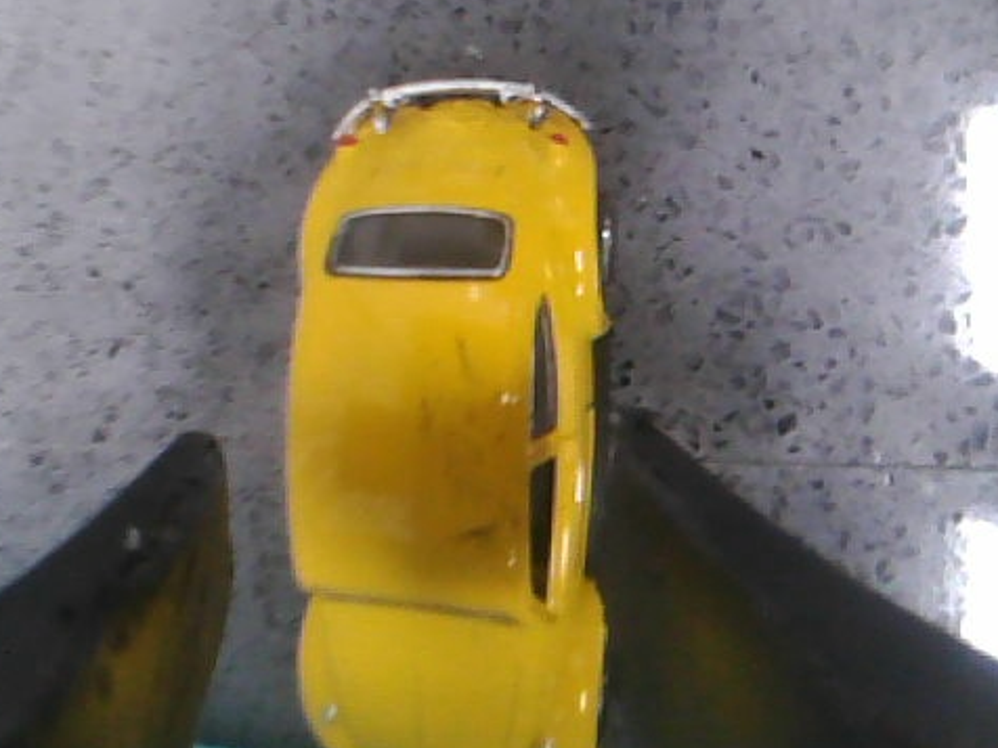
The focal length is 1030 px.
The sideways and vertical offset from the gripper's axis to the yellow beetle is 5 mm right and 7 mm up.
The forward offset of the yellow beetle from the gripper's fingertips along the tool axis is 7 mm.
